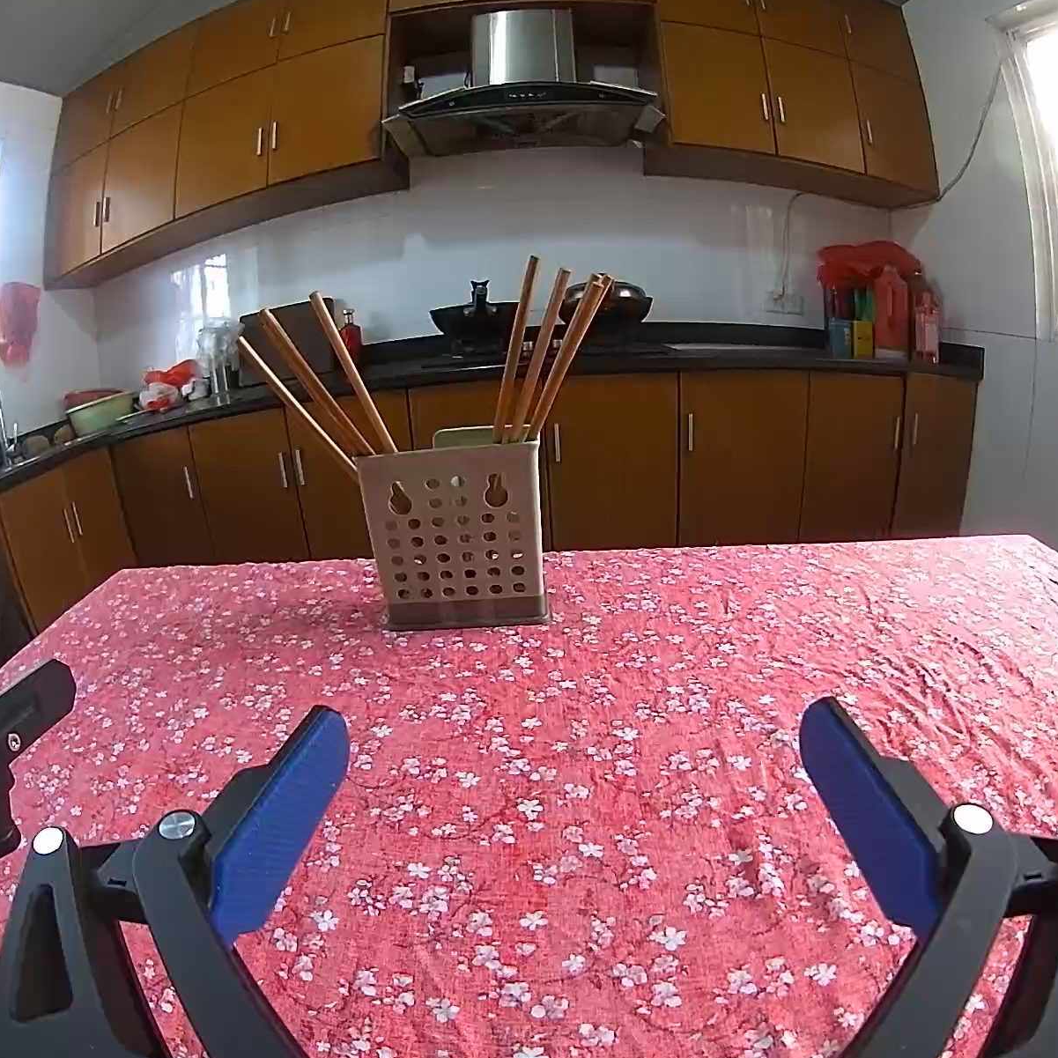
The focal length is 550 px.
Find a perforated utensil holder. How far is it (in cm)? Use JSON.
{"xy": [451, 517], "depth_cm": 38.7}
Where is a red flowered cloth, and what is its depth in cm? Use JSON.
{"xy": [578, 887], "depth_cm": 20.9}
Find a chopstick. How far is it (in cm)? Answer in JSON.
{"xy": [510, 386], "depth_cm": 34.7}
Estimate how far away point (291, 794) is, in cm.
8.1
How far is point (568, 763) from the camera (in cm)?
28.4
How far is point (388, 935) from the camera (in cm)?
18.0
